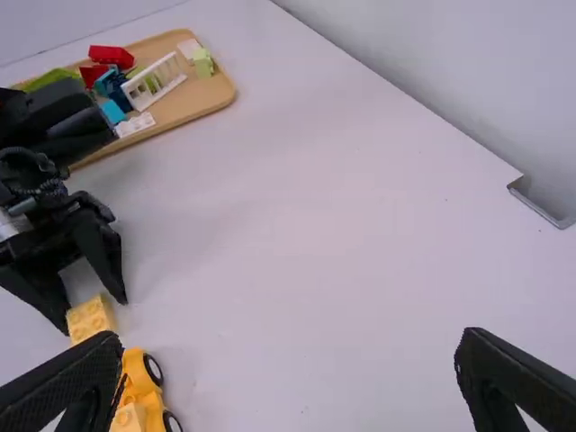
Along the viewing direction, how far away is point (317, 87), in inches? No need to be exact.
The depth is 20 in.
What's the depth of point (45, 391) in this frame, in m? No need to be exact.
0.07 m or so.
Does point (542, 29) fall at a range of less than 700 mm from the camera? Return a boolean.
true
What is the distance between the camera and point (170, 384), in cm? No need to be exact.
28 cm from the camera.
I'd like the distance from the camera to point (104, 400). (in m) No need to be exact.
Point (104, 400) sits about 0.09 m away.
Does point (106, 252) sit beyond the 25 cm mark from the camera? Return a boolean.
true
